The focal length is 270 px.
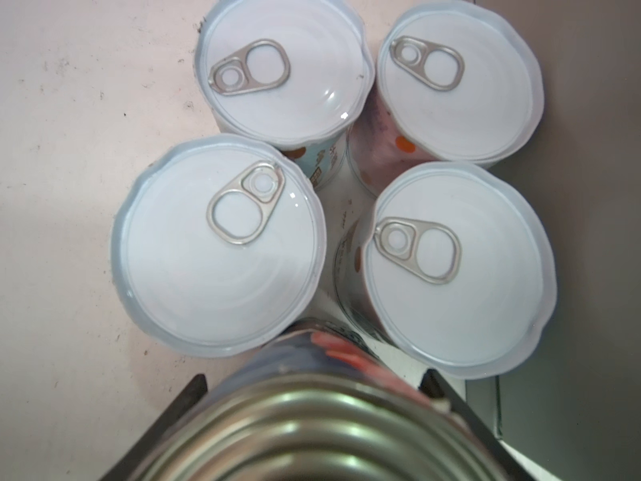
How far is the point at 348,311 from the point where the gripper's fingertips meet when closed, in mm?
57

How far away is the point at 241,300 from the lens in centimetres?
9.2

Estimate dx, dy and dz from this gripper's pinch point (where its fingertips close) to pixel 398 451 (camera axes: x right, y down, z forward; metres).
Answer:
(0.022, -0.006, -0.035)

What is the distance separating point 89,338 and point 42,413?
37 millimetres

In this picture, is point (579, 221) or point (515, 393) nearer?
point (579, 221)

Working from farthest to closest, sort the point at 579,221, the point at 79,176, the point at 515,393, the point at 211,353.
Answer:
1. the point at 79,176
2. the point at 515,393
3. the point at 579,221
4. the point at 211,353

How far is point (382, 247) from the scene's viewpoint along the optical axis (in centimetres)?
10.2

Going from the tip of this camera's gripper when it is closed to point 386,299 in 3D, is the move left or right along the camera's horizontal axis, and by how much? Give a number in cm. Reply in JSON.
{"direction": "right", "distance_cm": 2.8}

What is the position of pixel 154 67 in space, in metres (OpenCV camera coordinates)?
(-0.109, -0.106, 0.169)

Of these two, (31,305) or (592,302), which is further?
(31,305)

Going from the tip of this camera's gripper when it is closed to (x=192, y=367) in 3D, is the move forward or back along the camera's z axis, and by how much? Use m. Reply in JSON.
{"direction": "forward", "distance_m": 0.045}

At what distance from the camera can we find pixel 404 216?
4.13 inches

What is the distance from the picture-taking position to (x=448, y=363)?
9.7 centimetres

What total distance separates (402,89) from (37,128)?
20.9 cm

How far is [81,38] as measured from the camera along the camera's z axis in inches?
6.58

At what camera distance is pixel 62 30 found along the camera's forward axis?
0.547 feet

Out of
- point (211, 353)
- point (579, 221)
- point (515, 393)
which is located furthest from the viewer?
point (515, 393)

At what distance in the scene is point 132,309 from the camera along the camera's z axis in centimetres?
8.7

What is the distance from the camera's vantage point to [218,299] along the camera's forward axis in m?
0.091

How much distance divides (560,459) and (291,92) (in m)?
0.170

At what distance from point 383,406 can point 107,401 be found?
14.7cm

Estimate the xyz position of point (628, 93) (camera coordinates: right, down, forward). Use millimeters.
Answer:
(105, -47, 96)

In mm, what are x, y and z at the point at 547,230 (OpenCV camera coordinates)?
(98, -4, 121)

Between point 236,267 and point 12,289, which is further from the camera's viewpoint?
point 12,289

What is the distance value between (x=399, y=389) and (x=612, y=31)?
142 millimetres

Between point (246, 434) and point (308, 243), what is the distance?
57 mm

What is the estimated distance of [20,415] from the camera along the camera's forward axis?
0.417 ft
